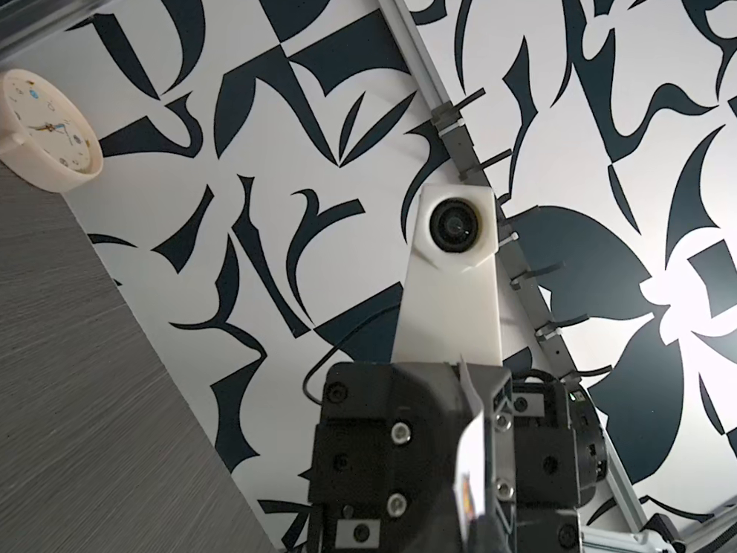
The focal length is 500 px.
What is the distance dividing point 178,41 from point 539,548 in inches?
27.61

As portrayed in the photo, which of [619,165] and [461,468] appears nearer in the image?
[461,468]

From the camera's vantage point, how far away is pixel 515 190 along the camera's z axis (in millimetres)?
654

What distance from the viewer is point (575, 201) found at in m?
0.65

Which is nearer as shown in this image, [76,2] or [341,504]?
[341,504]

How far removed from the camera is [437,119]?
635 millimetres

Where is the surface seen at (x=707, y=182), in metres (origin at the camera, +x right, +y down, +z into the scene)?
(0.470, -0.122, 0.616)

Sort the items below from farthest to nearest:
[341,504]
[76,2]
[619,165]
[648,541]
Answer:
[76,2]
[619,165]
[648,541]
[341,504]

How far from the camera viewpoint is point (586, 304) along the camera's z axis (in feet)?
2.17

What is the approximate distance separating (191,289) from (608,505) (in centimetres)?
66.7

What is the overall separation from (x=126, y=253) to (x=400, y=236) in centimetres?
36.4

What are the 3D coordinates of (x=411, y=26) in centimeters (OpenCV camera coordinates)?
(5.8, -29.9, 62.6)

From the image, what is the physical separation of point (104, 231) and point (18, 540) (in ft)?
1.32

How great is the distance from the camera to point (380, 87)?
26.06 inches

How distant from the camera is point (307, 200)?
69.6 centimetres

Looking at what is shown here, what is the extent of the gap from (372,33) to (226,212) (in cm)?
29.5

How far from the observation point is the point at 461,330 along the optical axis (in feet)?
0.66

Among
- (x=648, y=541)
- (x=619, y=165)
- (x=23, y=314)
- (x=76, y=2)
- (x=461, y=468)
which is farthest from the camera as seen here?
(x=76, y=2)

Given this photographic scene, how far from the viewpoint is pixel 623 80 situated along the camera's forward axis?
61.3 centimetres

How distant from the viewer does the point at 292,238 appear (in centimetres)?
70.6

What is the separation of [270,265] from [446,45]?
36.4 centimetres

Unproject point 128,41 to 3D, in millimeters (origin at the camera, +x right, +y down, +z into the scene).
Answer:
(-296, -281, 691)
